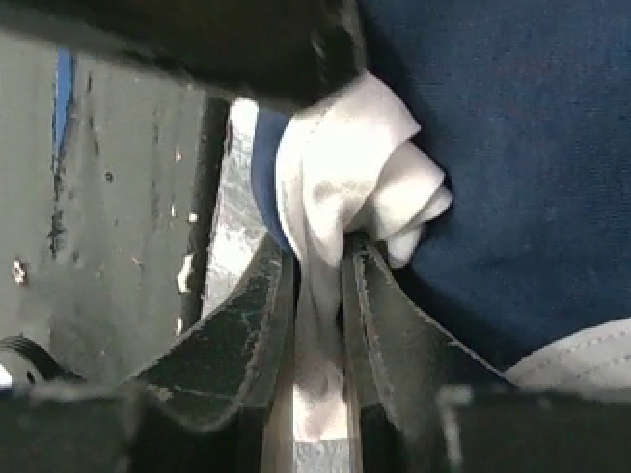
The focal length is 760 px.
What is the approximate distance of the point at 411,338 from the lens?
9.6cm

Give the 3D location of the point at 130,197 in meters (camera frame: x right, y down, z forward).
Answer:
(-0.052, -0.011, 0.213)

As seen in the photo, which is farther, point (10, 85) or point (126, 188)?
point (10, 85)

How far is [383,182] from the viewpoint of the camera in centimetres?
12.6

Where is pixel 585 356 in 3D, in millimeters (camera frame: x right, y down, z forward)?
(41, 18, 117)

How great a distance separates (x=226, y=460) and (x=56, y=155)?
193 millimetres

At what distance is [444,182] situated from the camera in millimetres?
128

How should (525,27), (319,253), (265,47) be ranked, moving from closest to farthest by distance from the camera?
1. (265,47)
2. (525,27)
3. (319,253)

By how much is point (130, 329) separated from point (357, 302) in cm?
13.8

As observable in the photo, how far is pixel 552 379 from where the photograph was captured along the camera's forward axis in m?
0.121

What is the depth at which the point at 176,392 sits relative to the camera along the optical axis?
8.0 centimetres

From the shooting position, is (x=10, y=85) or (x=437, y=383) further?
(x=10, y=85)

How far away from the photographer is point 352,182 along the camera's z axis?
0.124 meters

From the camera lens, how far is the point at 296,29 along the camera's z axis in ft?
0.295

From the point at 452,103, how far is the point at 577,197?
0.025 m

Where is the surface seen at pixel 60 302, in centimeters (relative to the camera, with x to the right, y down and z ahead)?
(-8.5, 2.1, 25.8)

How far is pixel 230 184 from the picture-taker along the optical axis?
0.182 metres

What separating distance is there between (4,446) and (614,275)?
0.099m

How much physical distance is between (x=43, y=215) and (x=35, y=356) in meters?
0.057

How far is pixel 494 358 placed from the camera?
13.2 cm

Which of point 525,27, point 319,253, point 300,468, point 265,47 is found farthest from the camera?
point 300,468

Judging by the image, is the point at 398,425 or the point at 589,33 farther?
the point at 589,33
